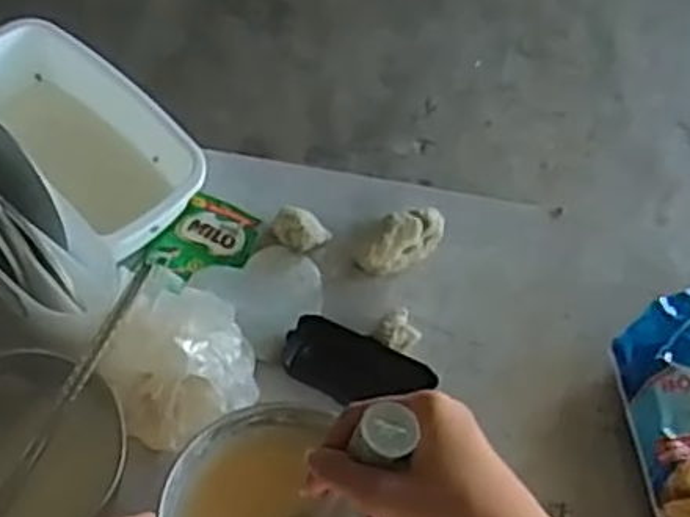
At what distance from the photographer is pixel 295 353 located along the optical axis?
0.67m

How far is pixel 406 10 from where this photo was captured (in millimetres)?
1959

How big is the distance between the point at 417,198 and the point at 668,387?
0.789 ft

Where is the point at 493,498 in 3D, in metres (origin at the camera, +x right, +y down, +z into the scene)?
(0.060, 0.100, 0.382)

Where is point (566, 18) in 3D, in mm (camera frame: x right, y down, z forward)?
(439, -486, 1995)

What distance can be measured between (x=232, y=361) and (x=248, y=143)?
3.631 ft

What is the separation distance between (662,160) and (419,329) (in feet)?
3.81

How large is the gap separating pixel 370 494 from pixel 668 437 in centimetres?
34.8

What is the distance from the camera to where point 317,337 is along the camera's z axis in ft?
2.22

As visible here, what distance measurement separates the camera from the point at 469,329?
728 millimetres

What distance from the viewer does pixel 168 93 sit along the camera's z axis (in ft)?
5.30

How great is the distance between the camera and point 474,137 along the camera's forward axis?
1.82 m

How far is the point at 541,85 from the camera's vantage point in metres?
1.92

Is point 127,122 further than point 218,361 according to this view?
Yes

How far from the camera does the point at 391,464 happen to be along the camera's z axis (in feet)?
1.29

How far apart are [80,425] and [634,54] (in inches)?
60.86

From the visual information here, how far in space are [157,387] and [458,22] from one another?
51.34 inches

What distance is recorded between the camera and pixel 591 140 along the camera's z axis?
5.892 ft

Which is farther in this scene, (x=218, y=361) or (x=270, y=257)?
(x=270, y=257)

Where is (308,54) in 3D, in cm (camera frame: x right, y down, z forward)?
(-7.5, -37.9, 173.3)
